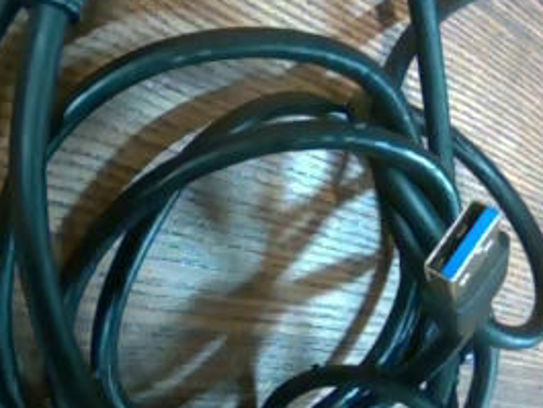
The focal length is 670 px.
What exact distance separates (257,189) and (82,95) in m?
0.055

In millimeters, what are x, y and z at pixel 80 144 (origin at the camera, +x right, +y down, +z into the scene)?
(-37, -12, 126)

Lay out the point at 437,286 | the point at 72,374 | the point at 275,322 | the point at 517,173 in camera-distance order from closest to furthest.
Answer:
the point at 72,374 < the point at 437,286 < the point at 275,322 < the point at 517,173

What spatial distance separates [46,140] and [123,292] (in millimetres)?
47

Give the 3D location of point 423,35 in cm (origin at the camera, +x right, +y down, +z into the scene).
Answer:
(3.4, -3.9, 16.7)

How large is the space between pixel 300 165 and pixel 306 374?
55mm

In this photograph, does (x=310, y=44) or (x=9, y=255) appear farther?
(x=310, y=44)

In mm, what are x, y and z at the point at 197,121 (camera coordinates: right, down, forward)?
(-16, -17, 143)

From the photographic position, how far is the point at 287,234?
171mm

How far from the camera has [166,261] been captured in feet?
0.483

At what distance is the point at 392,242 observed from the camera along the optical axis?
20.0 centimetres

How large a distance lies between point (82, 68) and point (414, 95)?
0.098m

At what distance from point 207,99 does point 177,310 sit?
0.159 feet

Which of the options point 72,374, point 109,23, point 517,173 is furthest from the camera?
point 517,173

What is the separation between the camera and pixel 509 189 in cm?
20.2

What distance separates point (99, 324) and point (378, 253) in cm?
9.2

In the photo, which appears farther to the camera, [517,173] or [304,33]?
[517,173]

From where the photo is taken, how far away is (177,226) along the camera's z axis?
146 mm

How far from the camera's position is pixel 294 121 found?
142 mm

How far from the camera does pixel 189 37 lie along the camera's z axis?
0.414 feet

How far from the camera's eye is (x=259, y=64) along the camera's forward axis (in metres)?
0.150

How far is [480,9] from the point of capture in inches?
7.71

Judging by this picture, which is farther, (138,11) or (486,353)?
(486,353)
